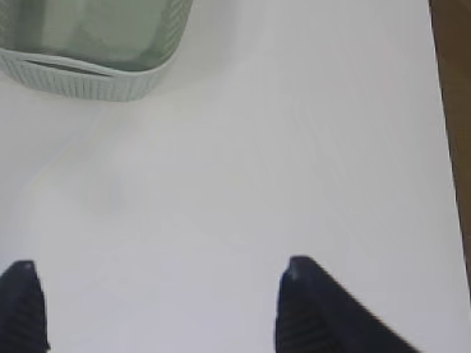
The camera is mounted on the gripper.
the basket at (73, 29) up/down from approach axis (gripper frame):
down 2 inches
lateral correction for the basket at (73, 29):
left
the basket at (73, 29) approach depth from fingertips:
16 inches
